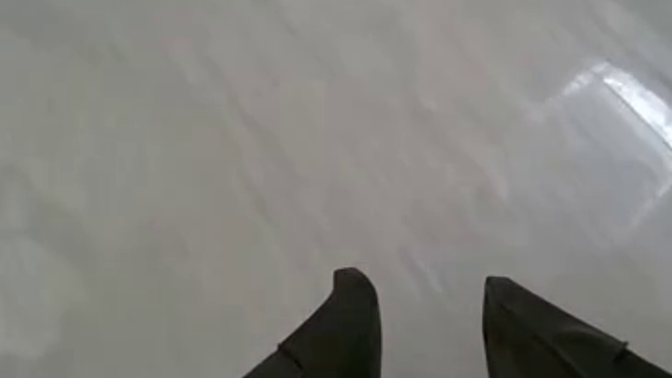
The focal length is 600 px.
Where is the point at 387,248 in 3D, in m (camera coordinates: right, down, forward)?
(0.016, 0.018, 0.175)

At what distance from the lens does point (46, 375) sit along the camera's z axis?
0.218 m

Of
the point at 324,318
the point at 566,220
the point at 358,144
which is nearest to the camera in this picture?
the point at 324,318

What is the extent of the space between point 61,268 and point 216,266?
0.217 ft

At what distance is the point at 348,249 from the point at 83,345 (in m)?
0.105

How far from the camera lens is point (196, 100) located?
0.694ft

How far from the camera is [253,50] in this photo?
0.206 metres

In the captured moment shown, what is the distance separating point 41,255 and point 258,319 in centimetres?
9.6

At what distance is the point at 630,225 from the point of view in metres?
0.150

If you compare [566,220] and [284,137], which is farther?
[284,137]

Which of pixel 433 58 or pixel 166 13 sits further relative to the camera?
pixel 166 13

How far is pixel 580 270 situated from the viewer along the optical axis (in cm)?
15.3

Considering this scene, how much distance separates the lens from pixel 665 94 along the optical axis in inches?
5.97

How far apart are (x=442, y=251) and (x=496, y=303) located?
0.078 metres

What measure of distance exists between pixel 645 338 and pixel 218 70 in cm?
15.8

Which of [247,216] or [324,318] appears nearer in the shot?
[324,318]

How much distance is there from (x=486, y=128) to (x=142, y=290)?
0.128 meters

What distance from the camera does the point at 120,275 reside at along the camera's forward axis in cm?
21.2

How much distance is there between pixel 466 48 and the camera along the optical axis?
0.176 metres

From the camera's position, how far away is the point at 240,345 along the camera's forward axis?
190 millimetres

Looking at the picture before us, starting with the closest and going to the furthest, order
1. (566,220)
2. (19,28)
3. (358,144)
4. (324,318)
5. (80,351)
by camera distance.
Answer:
(324,318) → (566,220) → (358,144) → (80,351) → (19,28)

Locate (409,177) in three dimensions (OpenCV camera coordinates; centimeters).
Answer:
(2.2, -0.3, 17.6)

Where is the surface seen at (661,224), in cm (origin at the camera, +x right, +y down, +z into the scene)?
(8.5, 0.9, 14.7)
